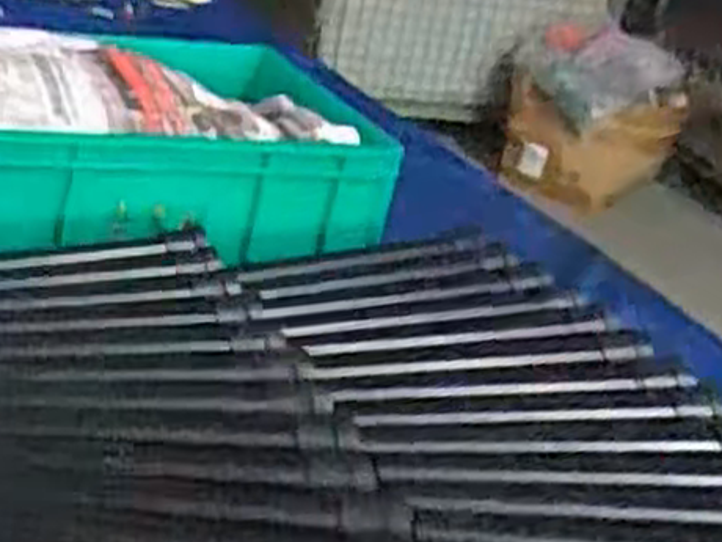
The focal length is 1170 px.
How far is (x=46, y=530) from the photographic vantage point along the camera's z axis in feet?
1.90

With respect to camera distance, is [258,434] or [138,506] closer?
[138,506]

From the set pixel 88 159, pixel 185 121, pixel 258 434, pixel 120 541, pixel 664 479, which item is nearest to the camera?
pixel 120 541

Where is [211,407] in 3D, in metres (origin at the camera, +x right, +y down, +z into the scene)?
(-0.085, 0.078, 0.674)

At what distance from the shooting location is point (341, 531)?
0.60 metres

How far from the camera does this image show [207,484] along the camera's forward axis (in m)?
0.61

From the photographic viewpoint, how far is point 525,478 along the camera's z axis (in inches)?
27.80

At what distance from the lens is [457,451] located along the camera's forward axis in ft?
2.34

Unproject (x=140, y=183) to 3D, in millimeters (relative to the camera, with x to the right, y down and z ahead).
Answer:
(-164, -65, 870)

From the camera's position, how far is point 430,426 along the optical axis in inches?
28.71

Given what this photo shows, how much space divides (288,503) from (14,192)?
0.36 m

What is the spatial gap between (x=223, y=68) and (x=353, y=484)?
0.64m

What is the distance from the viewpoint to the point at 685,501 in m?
0.71

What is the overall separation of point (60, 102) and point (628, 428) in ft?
1.54

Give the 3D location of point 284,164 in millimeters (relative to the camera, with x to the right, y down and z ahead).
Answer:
(-59, -81, 909)

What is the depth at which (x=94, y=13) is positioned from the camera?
1.73 m

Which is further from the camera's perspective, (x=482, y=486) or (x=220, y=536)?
(x=482, y=486)

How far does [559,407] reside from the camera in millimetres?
779

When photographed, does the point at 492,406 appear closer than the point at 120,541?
No

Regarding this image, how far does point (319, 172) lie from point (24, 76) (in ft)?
0.80

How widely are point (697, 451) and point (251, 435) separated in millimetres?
262

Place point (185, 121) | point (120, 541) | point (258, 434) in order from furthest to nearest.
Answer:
point (185, 121) > point (258, 434) > point (120, 541)

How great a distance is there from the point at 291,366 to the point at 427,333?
0.13 m
